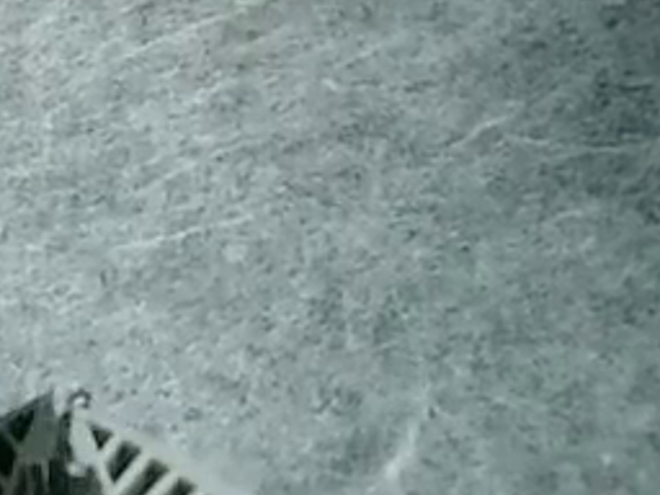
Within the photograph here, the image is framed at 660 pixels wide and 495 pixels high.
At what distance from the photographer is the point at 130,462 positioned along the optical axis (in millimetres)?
118

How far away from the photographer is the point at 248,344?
181mm

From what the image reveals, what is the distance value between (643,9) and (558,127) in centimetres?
2.6

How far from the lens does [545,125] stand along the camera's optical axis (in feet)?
0.64

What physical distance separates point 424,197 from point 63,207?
5.9 cm

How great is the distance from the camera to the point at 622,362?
0.595ft

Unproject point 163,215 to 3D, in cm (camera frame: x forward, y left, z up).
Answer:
(18.9, 2.7, 0.5)

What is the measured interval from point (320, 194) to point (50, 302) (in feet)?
0.15

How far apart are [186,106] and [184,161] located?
0.01m

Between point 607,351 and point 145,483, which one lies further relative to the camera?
point 607,351

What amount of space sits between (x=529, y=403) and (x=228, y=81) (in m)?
0.07

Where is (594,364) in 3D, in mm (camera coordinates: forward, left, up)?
(181, -38, -17)

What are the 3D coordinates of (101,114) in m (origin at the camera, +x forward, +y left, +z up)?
(0.195, 0.039, 0.023)

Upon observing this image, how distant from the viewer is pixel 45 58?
0.20 meters

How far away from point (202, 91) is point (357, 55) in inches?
1.05

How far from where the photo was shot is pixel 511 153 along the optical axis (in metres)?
0.19

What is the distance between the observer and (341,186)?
0.19 metres

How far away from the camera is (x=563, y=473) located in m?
0.18

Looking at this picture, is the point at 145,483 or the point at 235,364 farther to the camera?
the point at 235,364

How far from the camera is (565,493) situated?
0.17 m
